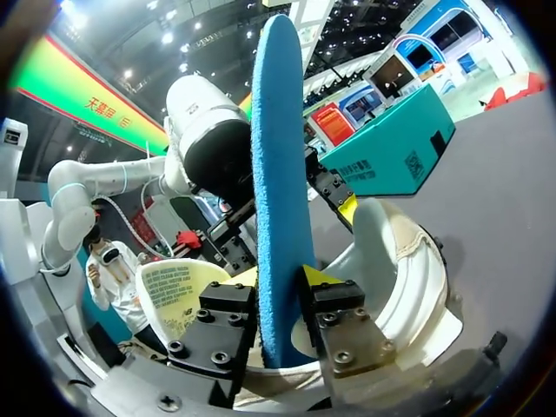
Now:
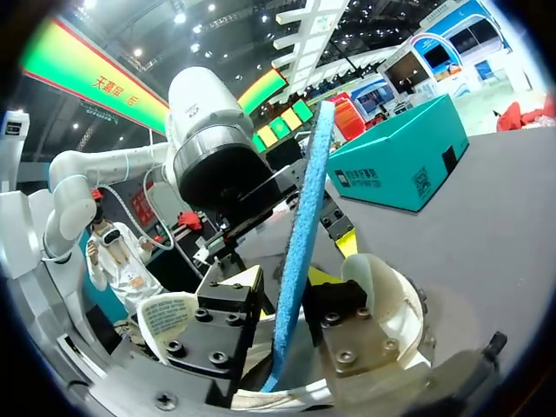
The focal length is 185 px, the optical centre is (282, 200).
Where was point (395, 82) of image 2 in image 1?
[381, 87]
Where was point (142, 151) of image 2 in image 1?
[139, 164]
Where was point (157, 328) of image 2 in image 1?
[158, 300]
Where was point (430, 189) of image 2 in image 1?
[423, 172]
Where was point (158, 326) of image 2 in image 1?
[159, 297]
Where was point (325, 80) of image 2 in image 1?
[312, 92]
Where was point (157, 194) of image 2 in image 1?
[155, 214]
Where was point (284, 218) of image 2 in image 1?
hidden
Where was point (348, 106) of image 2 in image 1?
[337, 116]
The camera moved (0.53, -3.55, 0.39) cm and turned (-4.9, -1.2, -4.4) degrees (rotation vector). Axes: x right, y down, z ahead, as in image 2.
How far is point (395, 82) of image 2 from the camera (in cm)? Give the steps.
Match in image 1: (381, 87)
Lens distortion: too large to triangulate
Depth by eye ≈ 466.6 cm
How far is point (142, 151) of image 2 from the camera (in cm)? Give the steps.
Match in image 1: (139, 164)
Lens distortion: too large to triangulate
Depth by eye ≈ 47.2 cm
